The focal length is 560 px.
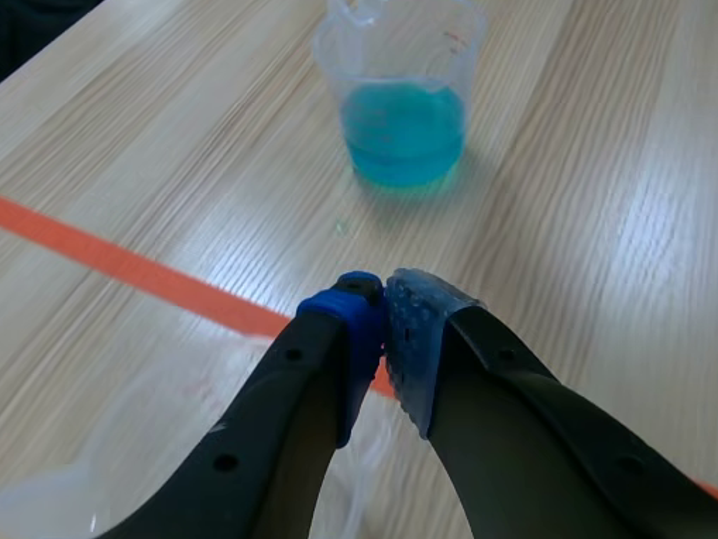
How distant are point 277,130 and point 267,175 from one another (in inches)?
1.72

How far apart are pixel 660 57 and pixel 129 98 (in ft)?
1.305

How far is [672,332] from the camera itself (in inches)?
11.27

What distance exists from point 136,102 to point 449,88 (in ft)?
0.820

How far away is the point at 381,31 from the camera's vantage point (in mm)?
343

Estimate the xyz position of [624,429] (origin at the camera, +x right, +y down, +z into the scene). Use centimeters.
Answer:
(3.5, 2.1, 7.4)

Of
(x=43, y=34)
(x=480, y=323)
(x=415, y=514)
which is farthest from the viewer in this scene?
(x=43, y=34)

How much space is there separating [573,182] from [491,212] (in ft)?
0.188

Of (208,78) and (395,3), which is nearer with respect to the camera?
(395,3)

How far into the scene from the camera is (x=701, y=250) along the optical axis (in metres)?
0.314

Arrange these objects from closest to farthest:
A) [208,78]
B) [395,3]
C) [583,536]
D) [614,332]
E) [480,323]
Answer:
1. [583,536]
2. [480,323]
3. [614,332]
4. [395,3]
5. [208,78]

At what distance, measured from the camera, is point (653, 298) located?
0.978 feet

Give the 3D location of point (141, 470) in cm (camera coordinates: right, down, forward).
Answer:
(-10.3, 9.5, 25.7)

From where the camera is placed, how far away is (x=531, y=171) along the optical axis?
0.353m

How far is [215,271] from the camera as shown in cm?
32.0

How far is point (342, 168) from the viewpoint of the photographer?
1.190ft

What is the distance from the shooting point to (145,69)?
435 mm

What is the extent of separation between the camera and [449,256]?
319 mm

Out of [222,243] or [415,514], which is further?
[222,243]

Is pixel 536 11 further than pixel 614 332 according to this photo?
Yes

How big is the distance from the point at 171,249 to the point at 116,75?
192 millimetres

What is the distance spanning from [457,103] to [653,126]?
0.154m

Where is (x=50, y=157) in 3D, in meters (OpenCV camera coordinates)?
(-0.218, -0.079, 0.383)
